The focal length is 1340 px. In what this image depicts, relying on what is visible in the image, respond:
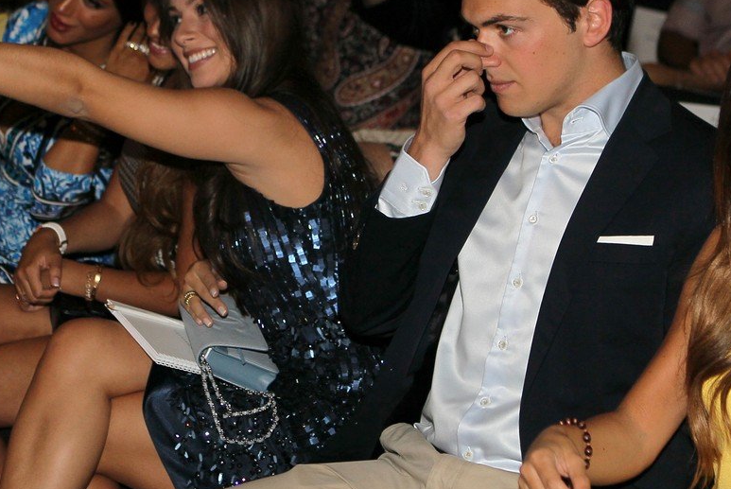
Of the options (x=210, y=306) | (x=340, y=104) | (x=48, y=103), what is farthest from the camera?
(x=340, y=104)

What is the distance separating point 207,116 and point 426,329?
1.68 ft

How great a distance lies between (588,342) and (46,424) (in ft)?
3.13

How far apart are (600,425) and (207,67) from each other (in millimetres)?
1031

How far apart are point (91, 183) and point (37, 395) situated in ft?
2.93

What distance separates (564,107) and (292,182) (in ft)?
1.65

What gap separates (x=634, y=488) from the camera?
6.84 ft

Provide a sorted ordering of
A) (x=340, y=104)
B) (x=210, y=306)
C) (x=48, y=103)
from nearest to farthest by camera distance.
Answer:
(x=48, y=103)
(x=210, y=306)
(x=340, y=104)

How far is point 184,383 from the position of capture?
2433 millimetres

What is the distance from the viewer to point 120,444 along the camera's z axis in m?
2.43

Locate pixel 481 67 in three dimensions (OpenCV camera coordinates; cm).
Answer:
(19, -28, 215)

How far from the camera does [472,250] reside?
7.37 feet

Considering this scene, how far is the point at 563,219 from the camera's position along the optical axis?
7.10 feet

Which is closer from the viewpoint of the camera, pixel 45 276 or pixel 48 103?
pixel 48 103

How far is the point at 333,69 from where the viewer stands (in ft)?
12.5

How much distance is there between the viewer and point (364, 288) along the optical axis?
227cm

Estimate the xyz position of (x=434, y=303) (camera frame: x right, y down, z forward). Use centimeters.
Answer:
(11, 10, 225)

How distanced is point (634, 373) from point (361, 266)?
47 centimetres

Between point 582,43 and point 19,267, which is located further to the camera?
point 19,267

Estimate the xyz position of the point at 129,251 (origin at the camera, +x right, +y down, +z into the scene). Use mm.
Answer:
(-509, 15, 2851)

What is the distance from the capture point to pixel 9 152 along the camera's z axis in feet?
10.5

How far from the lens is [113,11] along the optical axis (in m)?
3.20
